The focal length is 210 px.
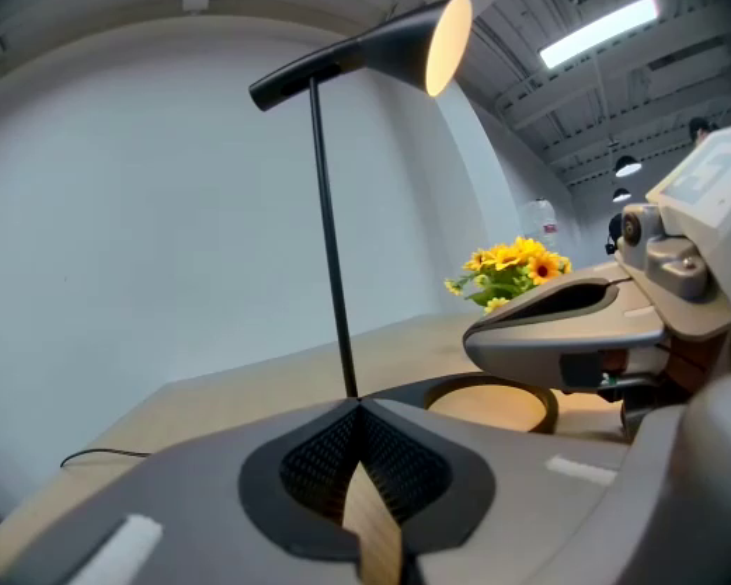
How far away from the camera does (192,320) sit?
1.740 feet

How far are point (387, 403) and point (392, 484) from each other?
4.0cm

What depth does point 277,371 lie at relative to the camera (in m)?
0.46

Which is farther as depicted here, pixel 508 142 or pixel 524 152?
pixel 524 152

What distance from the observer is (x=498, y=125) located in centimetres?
227.2

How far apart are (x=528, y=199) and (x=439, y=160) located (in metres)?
2.15

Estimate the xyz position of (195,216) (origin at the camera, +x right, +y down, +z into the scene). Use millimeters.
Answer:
(-558, -254, 562)

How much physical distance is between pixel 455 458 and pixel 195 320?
72.8 cm

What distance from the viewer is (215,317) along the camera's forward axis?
56.4cm

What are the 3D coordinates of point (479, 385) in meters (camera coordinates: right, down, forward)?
(0.137, 0.110, 0.226)

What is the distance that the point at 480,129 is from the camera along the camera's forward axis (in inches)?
48.17

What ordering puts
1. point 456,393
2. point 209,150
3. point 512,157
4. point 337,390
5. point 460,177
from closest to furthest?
1. point 456,393
2. point 337,390
3. point 209,150
4. point 460,177
5. point 512,157

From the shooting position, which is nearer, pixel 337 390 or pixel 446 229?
pixel 337 390

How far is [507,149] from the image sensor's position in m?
2.24

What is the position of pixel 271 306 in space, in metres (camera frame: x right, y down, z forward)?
(-0.306, 0.046, 0.653)

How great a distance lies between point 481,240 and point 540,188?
3303 mm

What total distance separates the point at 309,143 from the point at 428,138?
0.74m

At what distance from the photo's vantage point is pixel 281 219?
2.307ft

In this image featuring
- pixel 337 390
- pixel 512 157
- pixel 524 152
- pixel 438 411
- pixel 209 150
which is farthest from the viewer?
pixel 524 152

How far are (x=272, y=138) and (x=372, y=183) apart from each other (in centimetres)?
48.5

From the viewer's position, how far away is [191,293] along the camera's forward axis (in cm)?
53.8

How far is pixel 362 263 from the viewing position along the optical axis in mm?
850

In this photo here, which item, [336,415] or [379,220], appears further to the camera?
[379,220]
